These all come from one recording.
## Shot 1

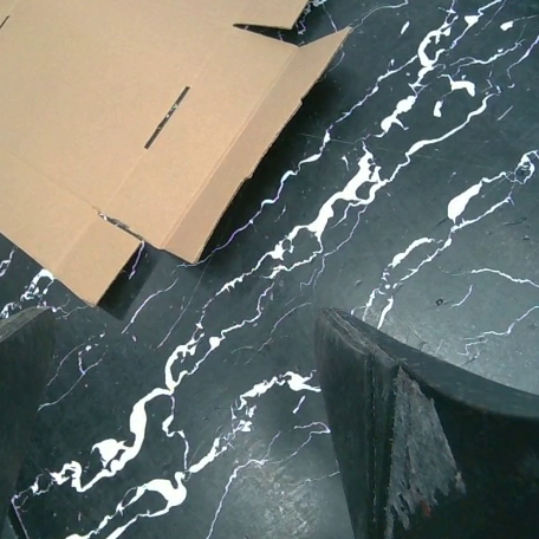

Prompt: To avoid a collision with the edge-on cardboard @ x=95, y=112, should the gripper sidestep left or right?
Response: right

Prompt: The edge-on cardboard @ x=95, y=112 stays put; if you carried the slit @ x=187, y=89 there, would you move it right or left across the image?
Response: left

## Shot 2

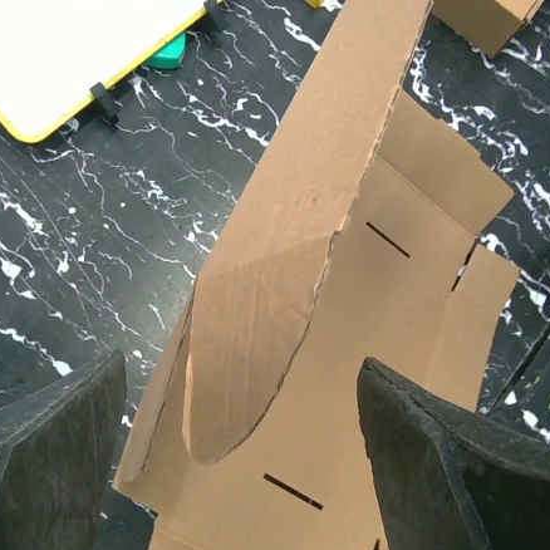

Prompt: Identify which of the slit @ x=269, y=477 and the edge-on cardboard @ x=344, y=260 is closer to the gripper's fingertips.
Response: the slit

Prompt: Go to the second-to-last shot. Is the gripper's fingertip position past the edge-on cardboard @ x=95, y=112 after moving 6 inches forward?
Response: no

